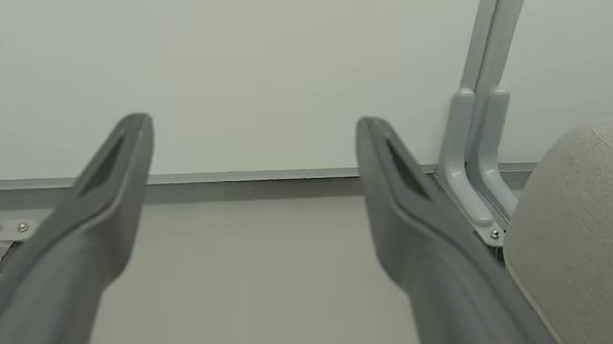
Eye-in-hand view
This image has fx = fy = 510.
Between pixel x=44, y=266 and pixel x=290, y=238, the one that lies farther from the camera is pixel x=290, y=238.
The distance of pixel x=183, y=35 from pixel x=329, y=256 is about 430 mm.
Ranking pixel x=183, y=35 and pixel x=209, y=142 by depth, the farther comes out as pixel x=209, y=142.
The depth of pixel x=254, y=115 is 843 mm.
